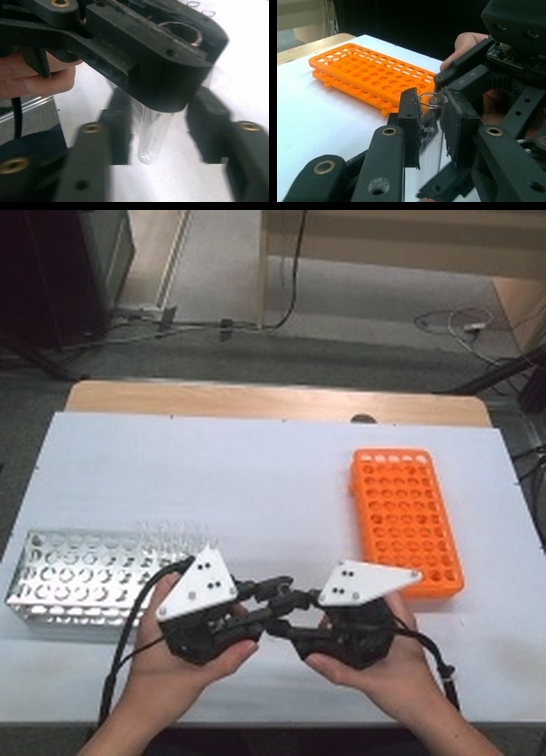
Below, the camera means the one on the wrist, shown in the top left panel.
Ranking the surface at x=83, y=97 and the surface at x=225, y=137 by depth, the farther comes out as the surface at x=83, y=97.
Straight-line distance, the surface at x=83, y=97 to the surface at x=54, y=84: 15.2 cm.
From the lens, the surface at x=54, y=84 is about 14.6 cm away.
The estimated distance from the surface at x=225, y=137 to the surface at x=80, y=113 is 23.5 cm.
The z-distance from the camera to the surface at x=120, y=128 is 8.0 cm.
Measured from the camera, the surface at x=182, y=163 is 20.4 cm away.
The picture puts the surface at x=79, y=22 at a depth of 9.3 cm.
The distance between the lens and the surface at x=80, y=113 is 27.7 cm.
